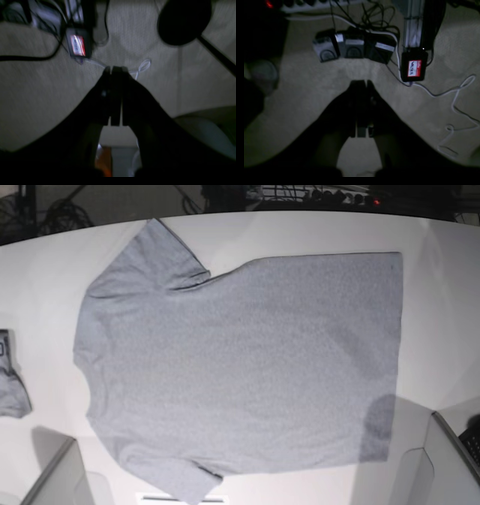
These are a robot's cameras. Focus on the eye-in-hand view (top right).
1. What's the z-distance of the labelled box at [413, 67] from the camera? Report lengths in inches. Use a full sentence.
In camera coordinates, the labelled box at [413, 67] has a depth of 23.2 in.
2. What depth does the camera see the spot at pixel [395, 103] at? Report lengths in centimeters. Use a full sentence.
In this image, the depth of the spot at pixel [395, 103] is roughly 82.2 cm.
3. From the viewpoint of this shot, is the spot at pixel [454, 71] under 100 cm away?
Yes.
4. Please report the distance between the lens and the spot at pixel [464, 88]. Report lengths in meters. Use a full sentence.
Relative to the camera, the spot at pixel [464, 88] sits at a depth of 0.771 m.
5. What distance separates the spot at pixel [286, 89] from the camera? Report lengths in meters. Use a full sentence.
The distance between the lens and the spot at pixel [286, 89] is 0.775 m.
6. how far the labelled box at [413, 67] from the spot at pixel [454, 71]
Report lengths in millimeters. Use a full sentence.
In the real scene, the labelled box at [413, 67] and the spot at pixel [454, 71] are separated by 304 mm, point to point.
